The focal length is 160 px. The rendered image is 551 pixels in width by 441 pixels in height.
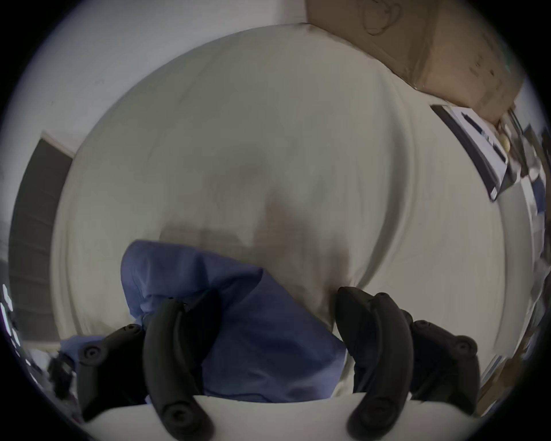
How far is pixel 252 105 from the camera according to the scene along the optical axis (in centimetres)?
13.0

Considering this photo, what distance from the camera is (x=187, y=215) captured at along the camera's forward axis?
112 mm

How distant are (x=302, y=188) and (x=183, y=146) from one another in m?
0.119

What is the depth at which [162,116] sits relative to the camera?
0.156 m

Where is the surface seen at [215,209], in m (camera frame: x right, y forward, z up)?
(-0.043, 0.111, 0.008)

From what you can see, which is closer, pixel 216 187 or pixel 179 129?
pixel 216 187

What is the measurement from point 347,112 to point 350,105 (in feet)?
0.044

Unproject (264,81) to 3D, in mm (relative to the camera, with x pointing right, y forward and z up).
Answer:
(-12, 140, 157)

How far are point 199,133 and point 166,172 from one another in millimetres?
48

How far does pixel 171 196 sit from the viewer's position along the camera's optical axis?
11.7 centimetres

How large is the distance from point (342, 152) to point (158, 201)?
156mm

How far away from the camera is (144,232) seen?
11.4 cm

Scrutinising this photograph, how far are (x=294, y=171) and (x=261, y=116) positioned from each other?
64mm

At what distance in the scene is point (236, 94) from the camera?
139 mm

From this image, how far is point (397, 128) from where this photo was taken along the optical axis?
0.343ft

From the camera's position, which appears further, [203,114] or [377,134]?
[203,114]

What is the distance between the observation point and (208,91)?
15.1cm

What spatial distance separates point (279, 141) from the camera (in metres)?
0.114

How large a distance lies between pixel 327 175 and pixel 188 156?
0.118m

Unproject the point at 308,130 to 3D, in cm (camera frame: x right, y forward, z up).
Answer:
(2.6, 11.3, 7.0)
